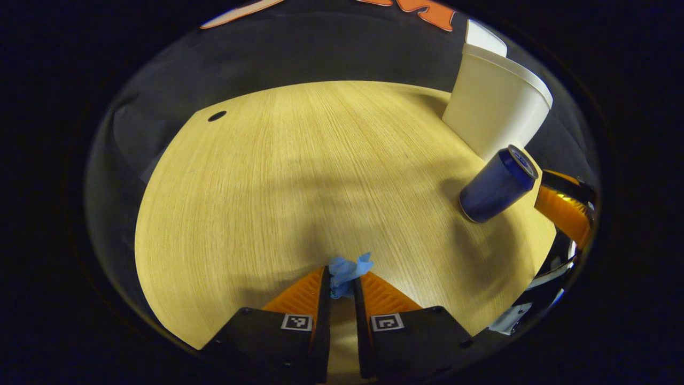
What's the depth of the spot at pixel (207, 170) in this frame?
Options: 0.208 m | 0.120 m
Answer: 0.208 m
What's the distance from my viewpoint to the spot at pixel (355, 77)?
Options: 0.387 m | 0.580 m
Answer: 0.387 m
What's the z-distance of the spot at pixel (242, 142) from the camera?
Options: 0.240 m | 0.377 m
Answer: 0.240 m
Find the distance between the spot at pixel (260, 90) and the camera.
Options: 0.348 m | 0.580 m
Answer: 0.348 m
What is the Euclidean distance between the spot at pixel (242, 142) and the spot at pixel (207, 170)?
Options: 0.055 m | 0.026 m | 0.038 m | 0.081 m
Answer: 0.081 m
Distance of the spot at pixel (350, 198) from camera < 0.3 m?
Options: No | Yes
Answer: Yes
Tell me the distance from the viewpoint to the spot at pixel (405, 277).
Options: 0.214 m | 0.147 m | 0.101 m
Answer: 0.147 m
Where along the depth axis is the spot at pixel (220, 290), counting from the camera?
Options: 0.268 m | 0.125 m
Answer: 0.125 m
